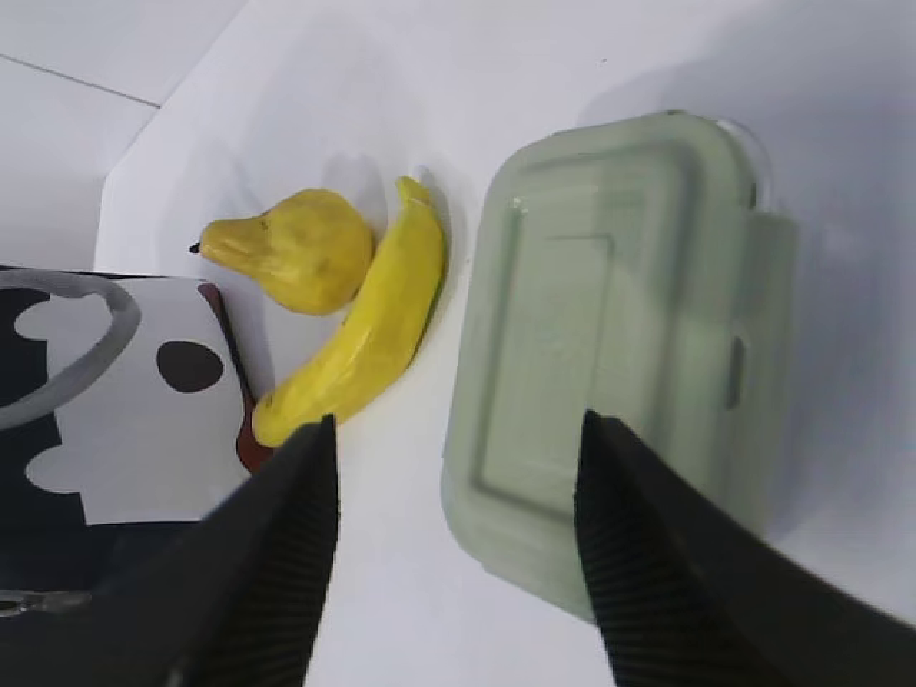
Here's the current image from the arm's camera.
Under 9 inches from my fingertips to the lunch box at pixel (614,359)? Answer yes or no.

yes

How far apart sideways are the gripper tips and the banana at pixel (365,332), and in what direction (inches)? Use signs: + is right.

-1.6

If the gripper moves 4 inches in the direction it points, is it still short of the banana at pixel (365,332), or not? Answer yes or no.

yes

